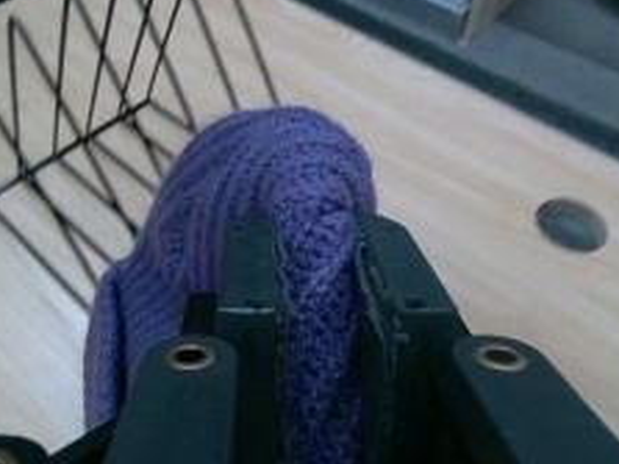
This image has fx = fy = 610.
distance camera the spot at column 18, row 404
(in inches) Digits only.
13.1
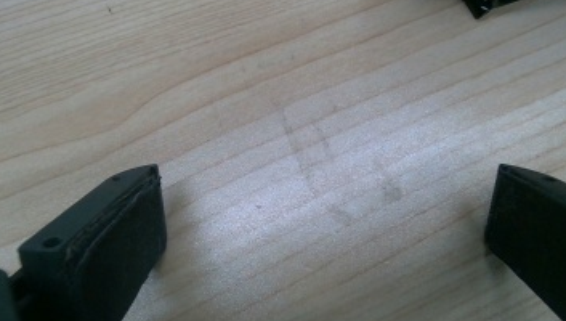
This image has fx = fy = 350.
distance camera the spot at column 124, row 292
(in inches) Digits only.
2.8
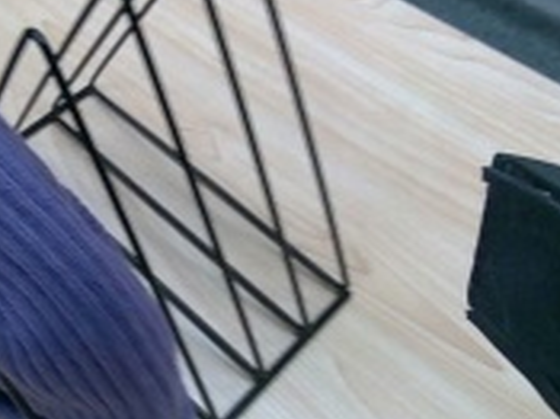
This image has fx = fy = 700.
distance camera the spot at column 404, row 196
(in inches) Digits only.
15.8
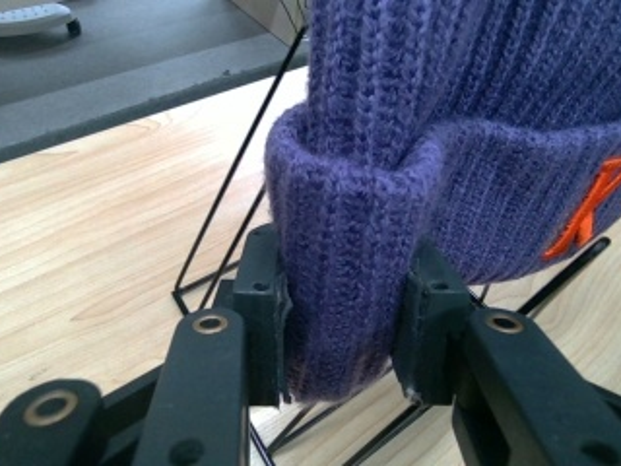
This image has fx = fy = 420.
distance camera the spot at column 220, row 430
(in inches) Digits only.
2.0
